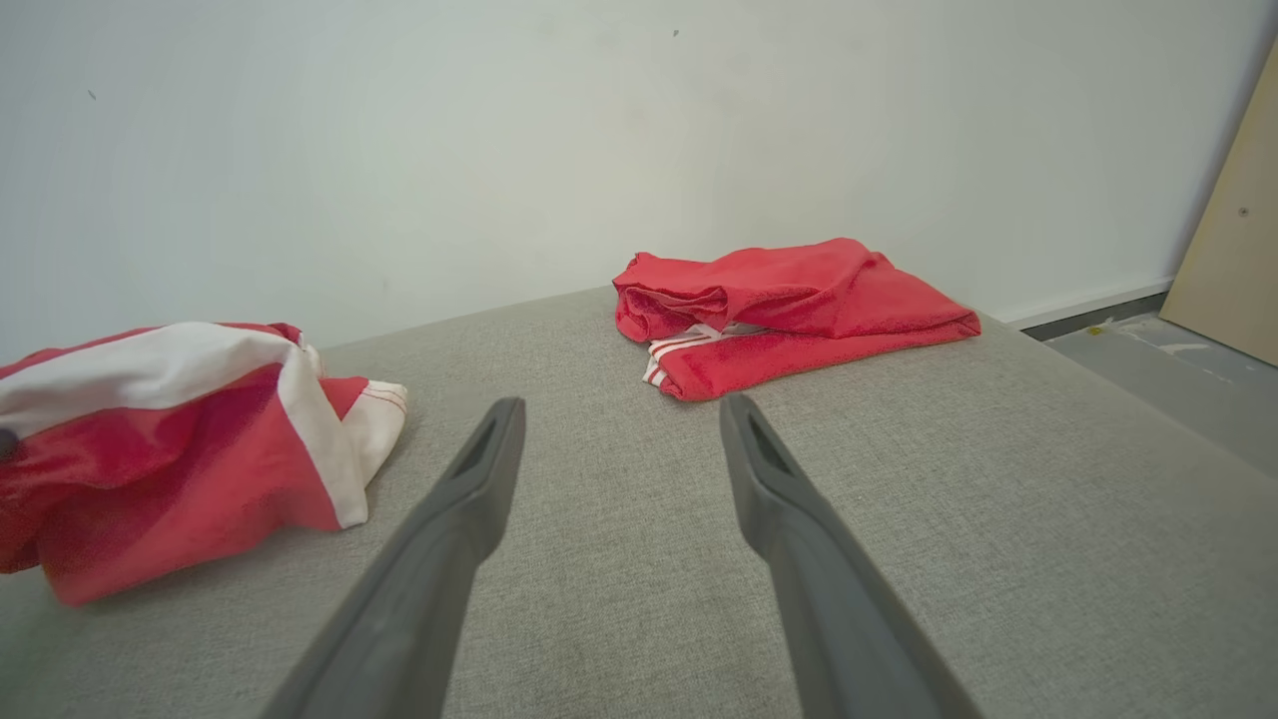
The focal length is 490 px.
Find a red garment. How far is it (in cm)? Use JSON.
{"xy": [779, 313], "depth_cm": 28.6}
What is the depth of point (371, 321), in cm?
58.8
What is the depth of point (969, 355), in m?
0.297
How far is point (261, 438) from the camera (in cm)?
20.7
